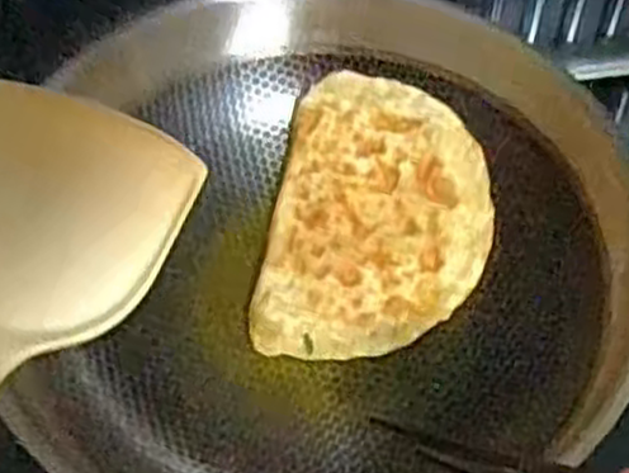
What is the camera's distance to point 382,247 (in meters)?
0.558

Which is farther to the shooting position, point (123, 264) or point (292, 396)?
point (292, 396)

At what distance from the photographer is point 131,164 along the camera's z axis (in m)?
0.359

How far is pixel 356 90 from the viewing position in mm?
593

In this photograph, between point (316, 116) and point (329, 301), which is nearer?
point (329, 301)

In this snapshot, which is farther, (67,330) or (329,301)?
(329,301)

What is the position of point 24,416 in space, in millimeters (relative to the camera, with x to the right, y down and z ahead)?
(-124, 77, 430)

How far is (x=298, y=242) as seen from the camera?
0.554m

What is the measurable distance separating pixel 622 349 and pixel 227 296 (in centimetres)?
21.0

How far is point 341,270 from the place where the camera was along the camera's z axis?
54.8cm

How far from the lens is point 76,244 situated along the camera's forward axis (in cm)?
35.4

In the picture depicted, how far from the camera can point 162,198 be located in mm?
362

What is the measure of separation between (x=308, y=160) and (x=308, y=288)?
8.5 cm

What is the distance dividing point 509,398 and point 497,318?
0.175ft

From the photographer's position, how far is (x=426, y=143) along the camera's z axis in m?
0.586

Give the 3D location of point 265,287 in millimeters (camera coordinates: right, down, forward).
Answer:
(-26, 27, 536)

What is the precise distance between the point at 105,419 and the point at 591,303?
0.824ft

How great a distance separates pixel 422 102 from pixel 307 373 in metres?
0.182

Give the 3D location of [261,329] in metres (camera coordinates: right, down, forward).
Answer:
(-0.028, 0.049, 0.527)

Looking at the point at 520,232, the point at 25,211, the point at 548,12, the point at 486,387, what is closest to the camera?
the point at 25,211

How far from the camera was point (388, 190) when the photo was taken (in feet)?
1.895

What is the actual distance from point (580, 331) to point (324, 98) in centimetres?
20.7

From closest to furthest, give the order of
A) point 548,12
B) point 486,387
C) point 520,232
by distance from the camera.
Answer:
point 486,387 → point 520,232 → point 548,12
